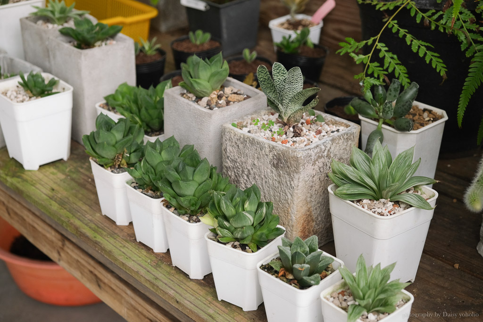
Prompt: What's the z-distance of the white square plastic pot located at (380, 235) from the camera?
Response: 73.9 centimeters

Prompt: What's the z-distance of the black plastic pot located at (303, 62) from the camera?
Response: 117.8 centimeters

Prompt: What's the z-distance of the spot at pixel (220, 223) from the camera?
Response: 72.8 centimeters

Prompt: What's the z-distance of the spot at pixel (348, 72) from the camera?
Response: 126.4 centimeters

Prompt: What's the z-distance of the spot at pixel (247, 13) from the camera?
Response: 131.9 centimeters

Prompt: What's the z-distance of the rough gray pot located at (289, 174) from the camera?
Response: 78.2 centimeters

